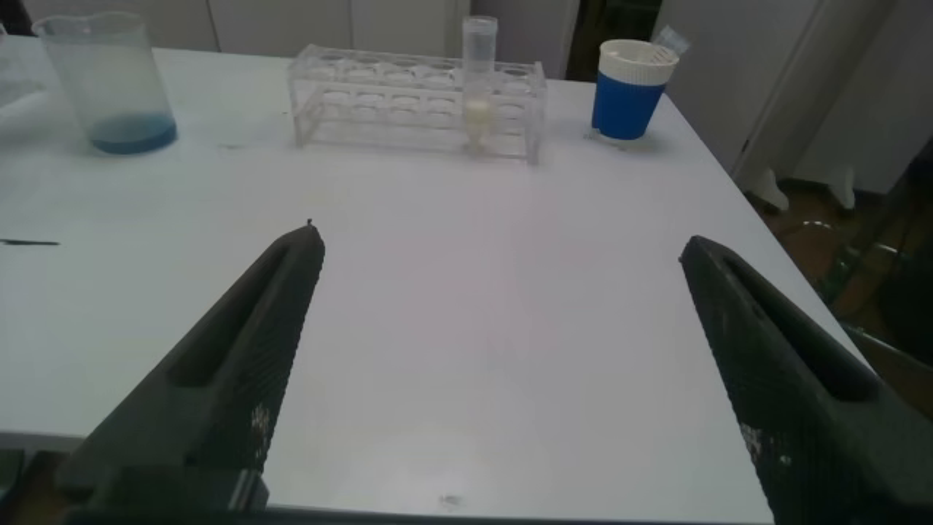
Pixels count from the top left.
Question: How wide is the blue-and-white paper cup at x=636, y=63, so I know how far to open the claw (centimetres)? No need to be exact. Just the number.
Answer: 6

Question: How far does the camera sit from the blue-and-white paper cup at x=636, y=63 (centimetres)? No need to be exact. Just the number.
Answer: 45

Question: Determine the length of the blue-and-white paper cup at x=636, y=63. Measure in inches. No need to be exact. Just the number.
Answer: 4

